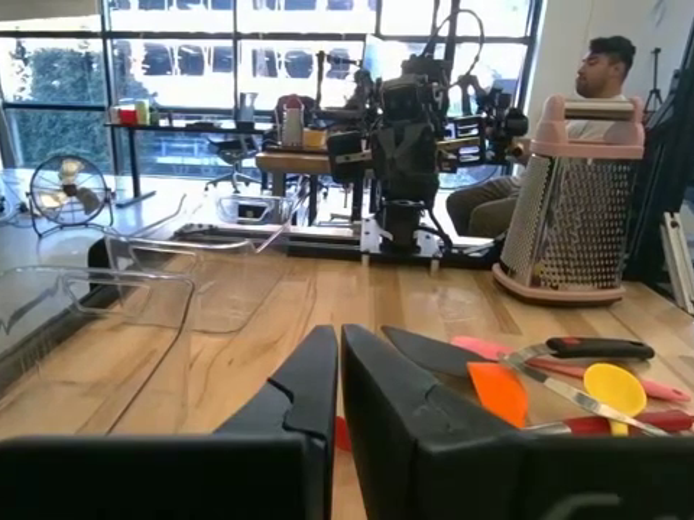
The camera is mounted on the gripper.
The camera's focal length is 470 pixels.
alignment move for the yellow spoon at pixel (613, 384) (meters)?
Go 0.251 m to the right and 0.169 m down.
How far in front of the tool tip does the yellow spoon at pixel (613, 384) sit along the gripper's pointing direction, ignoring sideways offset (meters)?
0.231 m.
